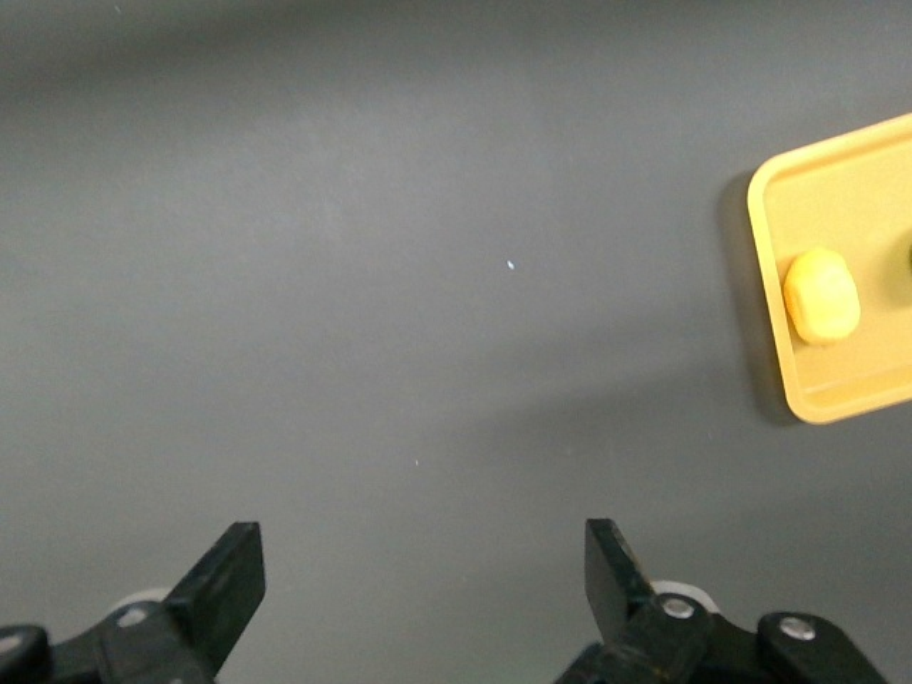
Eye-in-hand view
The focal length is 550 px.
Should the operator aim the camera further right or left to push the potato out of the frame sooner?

left

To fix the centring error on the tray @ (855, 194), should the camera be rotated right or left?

right

